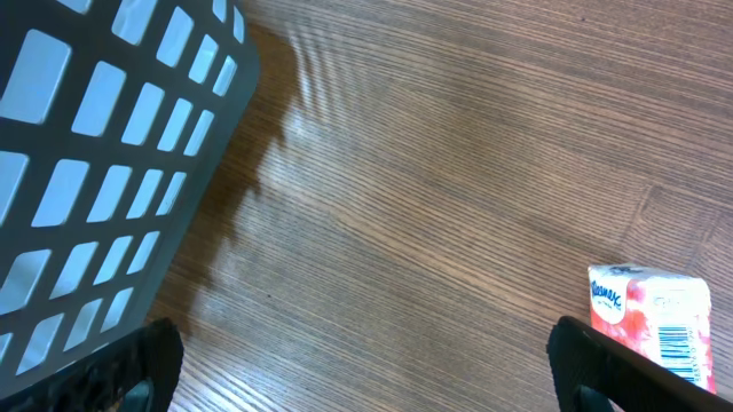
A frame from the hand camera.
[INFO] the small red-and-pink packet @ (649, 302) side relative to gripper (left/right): right
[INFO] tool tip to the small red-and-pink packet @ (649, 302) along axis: 0.057 m
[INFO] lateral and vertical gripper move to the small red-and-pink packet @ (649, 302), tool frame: 0.125 m right and 0.037 m down
